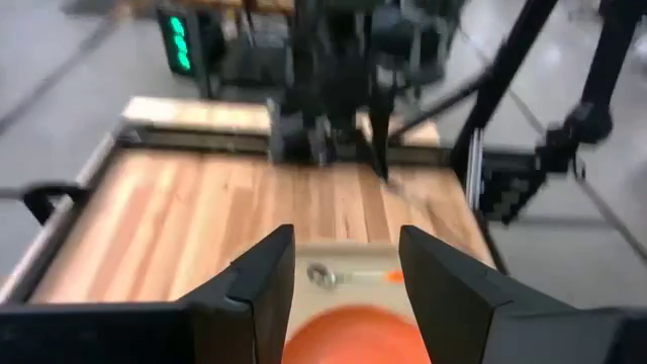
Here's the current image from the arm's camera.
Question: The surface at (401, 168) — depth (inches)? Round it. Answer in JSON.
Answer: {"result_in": 29}

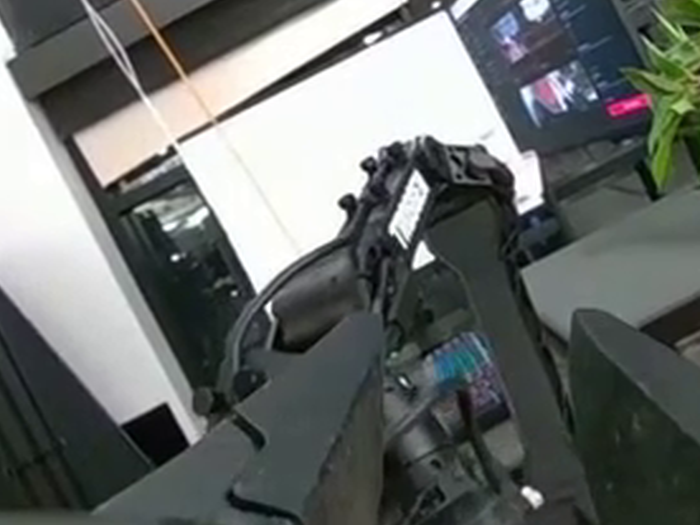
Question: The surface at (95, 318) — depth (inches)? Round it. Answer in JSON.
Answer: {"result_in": 143}

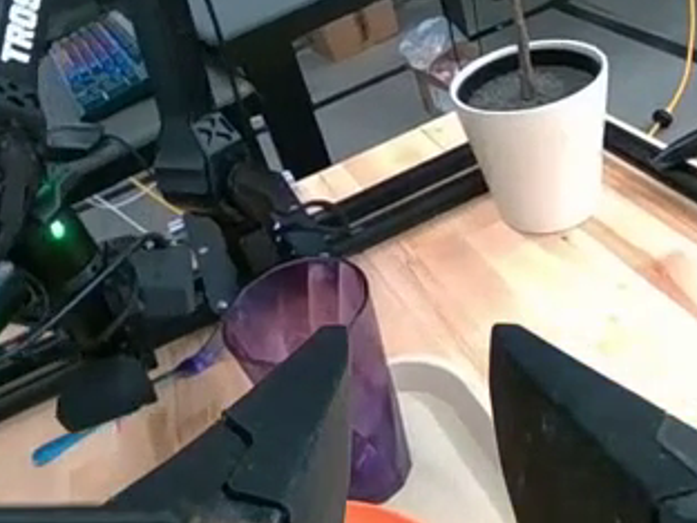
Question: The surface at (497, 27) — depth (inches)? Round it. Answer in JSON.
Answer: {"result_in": 129}

